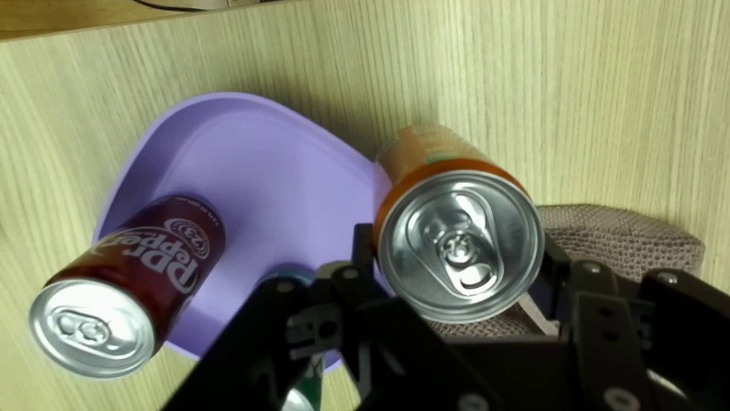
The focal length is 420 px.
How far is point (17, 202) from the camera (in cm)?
27.3
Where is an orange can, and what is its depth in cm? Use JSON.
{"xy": [457, 227], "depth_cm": 14.1}
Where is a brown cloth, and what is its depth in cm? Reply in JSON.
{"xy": [617, 237], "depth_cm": 28.5}
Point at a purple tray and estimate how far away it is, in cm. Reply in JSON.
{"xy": [231, 150], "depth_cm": 26.5}
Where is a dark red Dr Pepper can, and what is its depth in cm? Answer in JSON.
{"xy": [107, 306], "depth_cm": 18.1}
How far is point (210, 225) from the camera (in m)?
0.26
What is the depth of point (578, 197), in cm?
29.0
